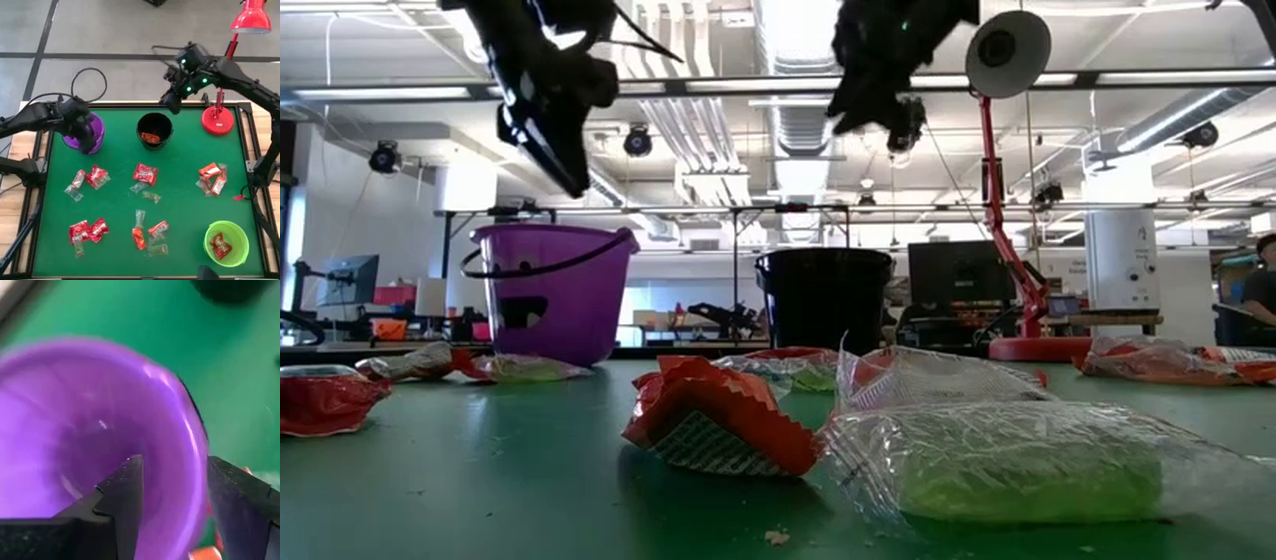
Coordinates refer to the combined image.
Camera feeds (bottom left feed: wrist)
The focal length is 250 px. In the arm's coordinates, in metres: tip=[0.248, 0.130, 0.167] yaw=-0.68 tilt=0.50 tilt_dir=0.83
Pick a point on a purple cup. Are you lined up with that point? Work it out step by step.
Purple cup: pixel (58, 436)
Spot straight below the gripper: (157, 462)
Error right in the picture ≈ -0.103 m
Error up in the picture ≈ 0.027 m
Picture right, in the arm's axes = (cos(yaw), sin(yaw)) = (cos(-0.68), sin(-0.68)) = (0.778, -0.629)
Picture up, in the arm's axes = (-sin(yaw), cos(yaw)) = (0.629, 0.778)
Move = error right × picture right + error up × picture up = -0.103 × (0.778, -0.629) + 0.027 × (0.629, 0.778) = (-0.063, 0.086) m
Goal = tip + move = (0.248, 0.130) + (-0.063, 0.086) = (0.185, 0.216) m
Distance to move = √((-0.063)² + 0.086²) = 0.107 m
Lined up (within 0.02 m)? 0.107 ≥ 0.02, so no
